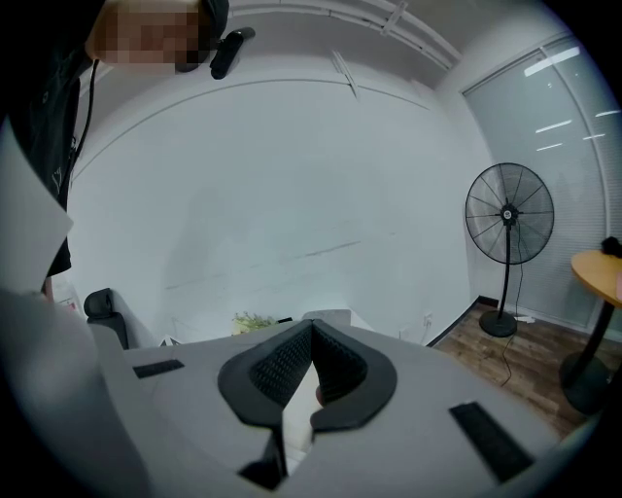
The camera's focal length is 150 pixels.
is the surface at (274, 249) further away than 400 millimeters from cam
Yes
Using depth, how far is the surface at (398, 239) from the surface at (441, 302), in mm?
About 736 millimeters
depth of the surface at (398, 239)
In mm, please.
About 791 millimeters
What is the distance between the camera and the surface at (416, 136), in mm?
About 832 millimeters
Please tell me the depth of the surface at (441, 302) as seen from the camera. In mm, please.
About 916 millimeters
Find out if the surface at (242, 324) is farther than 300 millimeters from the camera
Yes
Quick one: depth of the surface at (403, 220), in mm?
About 798 millimeters
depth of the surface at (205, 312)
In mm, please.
About 574 millimeters
